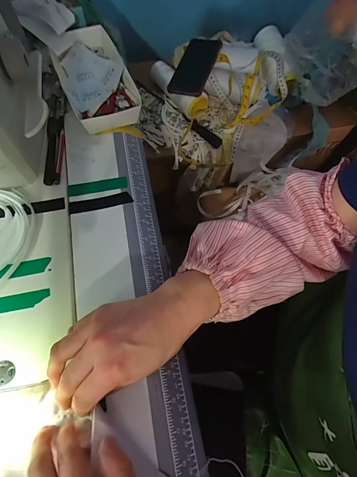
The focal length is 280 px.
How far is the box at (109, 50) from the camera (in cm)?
42.5
